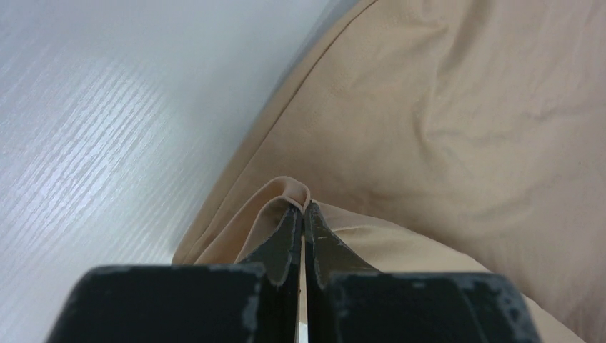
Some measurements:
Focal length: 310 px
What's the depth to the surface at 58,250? 0.163 m.
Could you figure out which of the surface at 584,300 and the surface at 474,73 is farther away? The surface at 584,300.
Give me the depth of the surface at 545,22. 0.253 m.
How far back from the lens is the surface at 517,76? 0.254 m.
